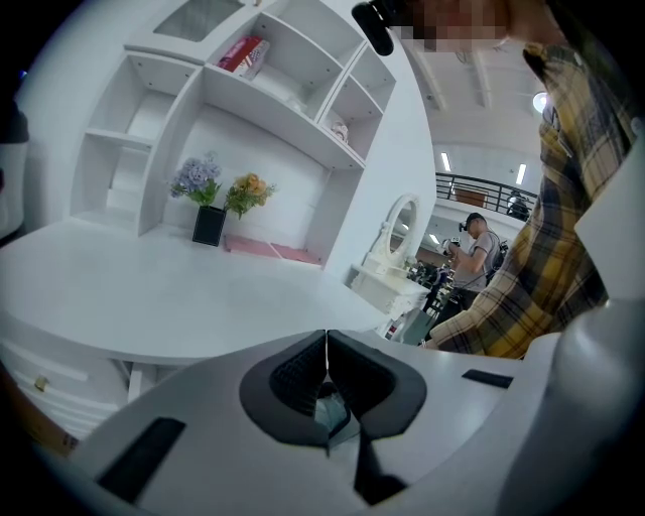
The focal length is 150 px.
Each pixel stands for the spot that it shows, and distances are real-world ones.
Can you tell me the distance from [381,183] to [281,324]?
1.17 meters

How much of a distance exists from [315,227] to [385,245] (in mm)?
798

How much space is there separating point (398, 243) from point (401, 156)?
0.91m

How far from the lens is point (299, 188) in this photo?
720 millimetres

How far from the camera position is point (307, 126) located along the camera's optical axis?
432 millimetres

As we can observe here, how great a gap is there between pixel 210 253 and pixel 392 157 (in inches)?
52.31

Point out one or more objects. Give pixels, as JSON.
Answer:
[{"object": "white tabletop", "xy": [151, 293]}]

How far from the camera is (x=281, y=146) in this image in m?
0.59

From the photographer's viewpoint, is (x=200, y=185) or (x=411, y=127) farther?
(x=411, y=127)

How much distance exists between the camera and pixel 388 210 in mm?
1234

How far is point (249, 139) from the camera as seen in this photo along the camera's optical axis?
1.656 ft

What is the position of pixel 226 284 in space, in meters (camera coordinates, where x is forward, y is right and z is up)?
(0.288, -0.207, -0.062)

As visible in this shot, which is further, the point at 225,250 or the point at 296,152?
the point at 296,152

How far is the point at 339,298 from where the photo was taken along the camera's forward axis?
466 millimetres

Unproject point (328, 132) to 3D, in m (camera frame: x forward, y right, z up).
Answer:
(0.456, 0.015, 0.440)

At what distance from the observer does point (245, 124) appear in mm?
468

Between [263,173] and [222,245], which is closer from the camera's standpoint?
[222,245]

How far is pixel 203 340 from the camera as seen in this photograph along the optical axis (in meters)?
0.15
